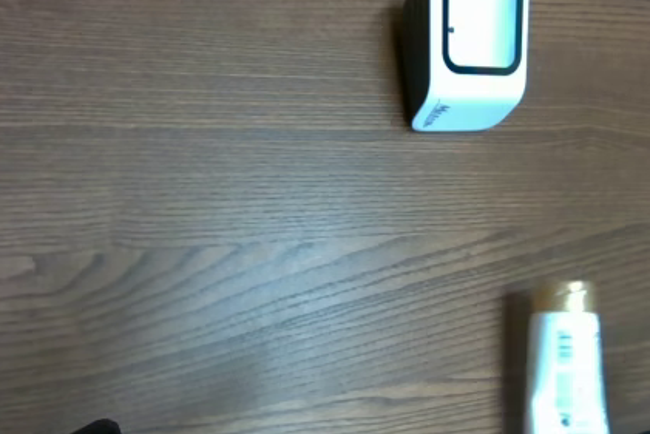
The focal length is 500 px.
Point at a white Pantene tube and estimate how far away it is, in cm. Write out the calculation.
Position in the image: (565, 396)
Edges: (527, 414), (605, 414)
Size in pixels = 605 - 527 = 78 px
True size ≈ 6.4 cm
Depth = focal length · true size / size in pixels = 500 · 6.4 / 78 = 41.0 cm
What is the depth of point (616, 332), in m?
0.49
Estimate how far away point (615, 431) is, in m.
0.47
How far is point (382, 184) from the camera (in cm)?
41.7
